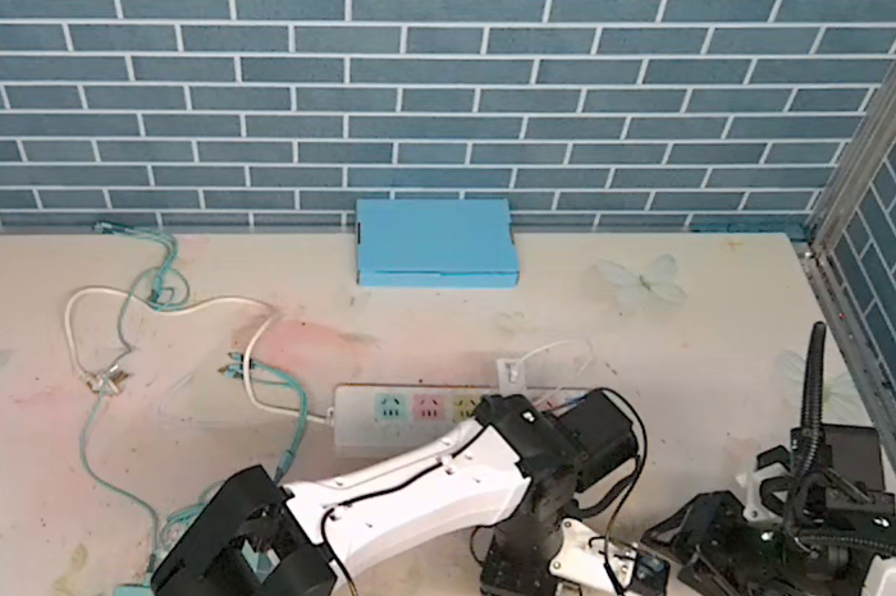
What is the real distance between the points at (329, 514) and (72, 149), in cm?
76.1
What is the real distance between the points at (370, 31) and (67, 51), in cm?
34.4
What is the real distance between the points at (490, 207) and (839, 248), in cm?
47.5
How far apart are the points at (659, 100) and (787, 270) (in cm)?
29.9
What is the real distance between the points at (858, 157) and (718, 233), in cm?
19.0
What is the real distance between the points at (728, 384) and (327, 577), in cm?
73.0
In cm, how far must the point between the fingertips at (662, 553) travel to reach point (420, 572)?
23.1
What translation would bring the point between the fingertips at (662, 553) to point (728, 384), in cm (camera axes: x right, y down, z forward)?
15.5, -14.1, 22.5
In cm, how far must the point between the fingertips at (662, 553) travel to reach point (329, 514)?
44.0
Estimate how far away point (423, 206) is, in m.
1.238
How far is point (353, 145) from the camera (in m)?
1.177
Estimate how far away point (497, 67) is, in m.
1.084
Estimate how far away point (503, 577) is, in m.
0.808
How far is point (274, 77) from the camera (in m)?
1.096
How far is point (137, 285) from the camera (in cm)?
118.0
